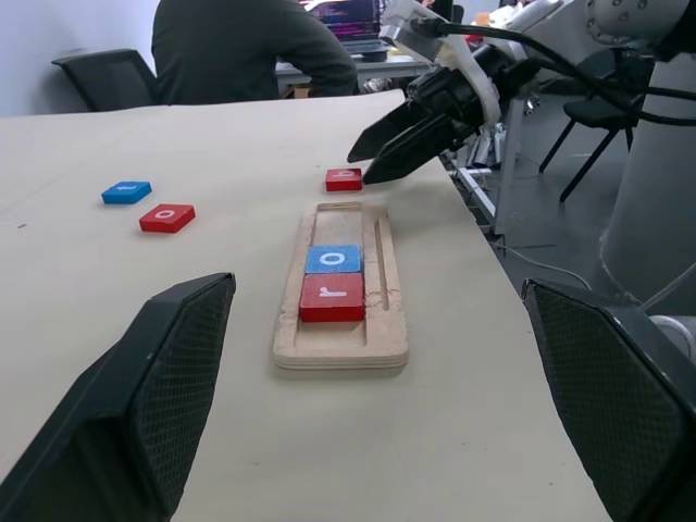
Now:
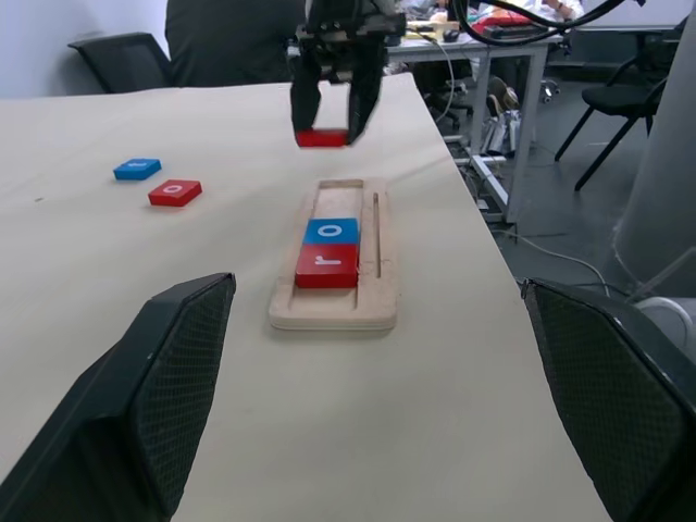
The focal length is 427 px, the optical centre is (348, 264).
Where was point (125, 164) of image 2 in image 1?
[114, 188]
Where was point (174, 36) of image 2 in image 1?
[161, 53]
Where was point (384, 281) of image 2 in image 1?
[393, 313]
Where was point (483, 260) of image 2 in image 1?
[491, 287]
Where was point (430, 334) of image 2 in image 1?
[444, 370]
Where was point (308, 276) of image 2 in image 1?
[313, 310]
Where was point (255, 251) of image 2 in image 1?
[254, 281]
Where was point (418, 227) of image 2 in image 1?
[421, 253]
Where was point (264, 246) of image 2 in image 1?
[264, 275]
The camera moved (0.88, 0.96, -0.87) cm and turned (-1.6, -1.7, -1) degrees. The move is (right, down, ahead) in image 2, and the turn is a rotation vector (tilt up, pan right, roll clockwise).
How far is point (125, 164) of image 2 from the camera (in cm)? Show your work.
Same point in image 1: (114, 188)
Lens distortion: small
With the camera's turn undone = (114, 188) rotated by (1.6, 1.7, 1) degrees = (130, 173)
Disparity in y = 173 - 164 = 9 px, too small to triangulate
Depth by eye ~ 37.7 cm
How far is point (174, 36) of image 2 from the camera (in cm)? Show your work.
Same point in image 1: (161, 53)
Lens distortion: small
With the camera's turn undone = (161, 53) rotated by (1.6, 1.7, 1) degrees = (177, 38)
Disparity in x = 177 - 174 = 3 px, too small to triangulate
Depth by eye ~ 100.1 cm
